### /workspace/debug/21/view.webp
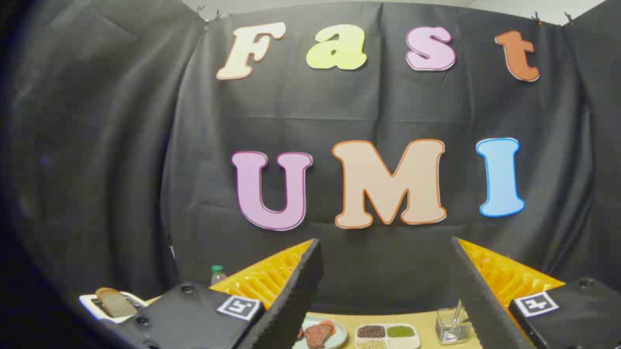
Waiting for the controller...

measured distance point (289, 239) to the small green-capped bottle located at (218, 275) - 279 mm
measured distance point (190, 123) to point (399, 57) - 839 mm
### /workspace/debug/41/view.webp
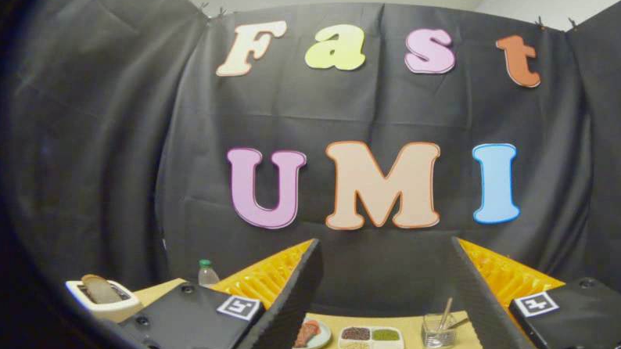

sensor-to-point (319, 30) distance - 803 mm
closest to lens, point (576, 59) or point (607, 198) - Point (607, 198)
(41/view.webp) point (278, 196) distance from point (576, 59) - 1310 mm
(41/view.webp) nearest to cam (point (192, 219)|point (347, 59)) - Point (347, 59)
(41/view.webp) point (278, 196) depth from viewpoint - 811 mm
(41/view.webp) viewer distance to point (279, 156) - 808 mm
